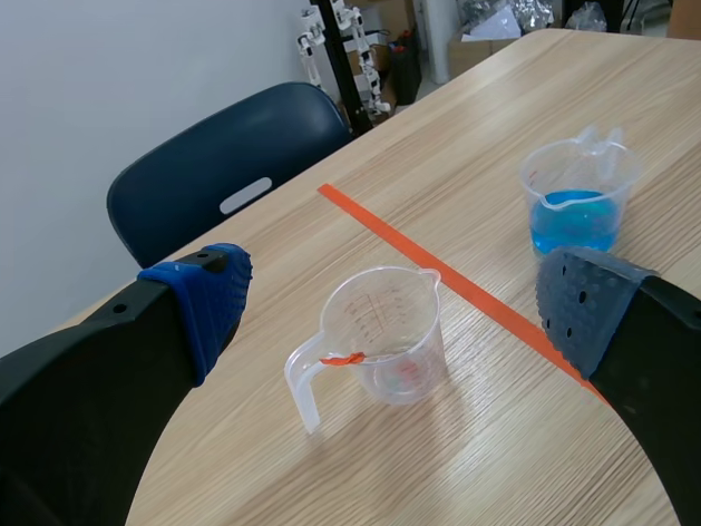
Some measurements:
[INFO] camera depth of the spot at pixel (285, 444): 372 mm
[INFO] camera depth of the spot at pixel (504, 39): 2115 mm
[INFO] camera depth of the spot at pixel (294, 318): 475 mm
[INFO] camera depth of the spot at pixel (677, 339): 76 mm
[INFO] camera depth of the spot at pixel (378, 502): 317 mm
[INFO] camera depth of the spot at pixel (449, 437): 335 mm
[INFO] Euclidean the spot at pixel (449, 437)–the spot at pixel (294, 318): 209 mm
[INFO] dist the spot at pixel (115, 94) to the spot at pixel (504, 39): 1796 mm
